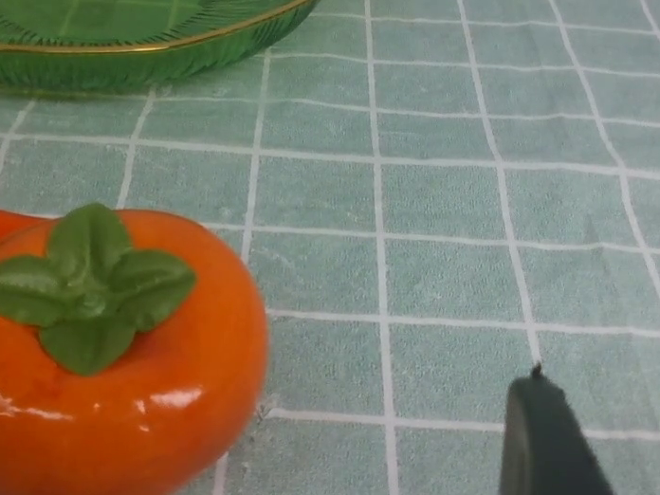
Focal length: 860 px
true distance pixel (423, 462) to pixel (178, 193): 0.138 metres
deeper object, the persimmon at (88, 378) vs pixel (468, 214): pixel (468, 214)
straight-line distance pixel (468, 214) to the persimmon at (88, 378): 0.176 metres
